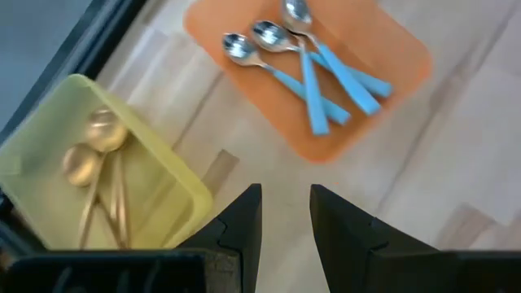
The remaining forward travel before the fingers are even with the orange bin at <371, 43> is 19.6cm.
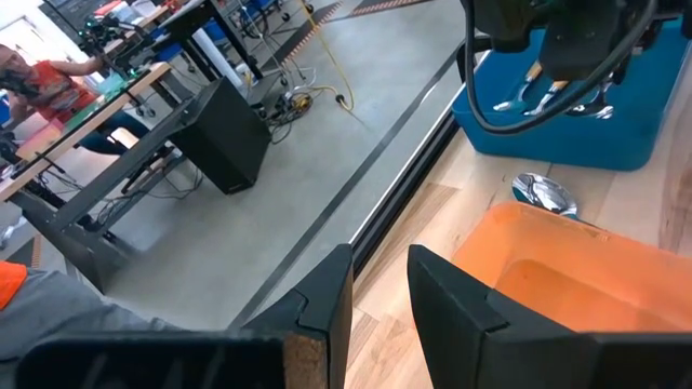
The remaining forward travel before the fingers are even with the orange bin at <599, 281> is 13.2cm.
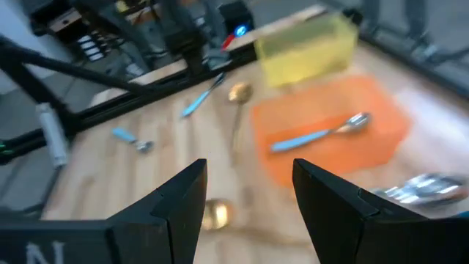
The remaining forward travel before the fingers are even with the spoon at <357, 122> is 24.5cm.
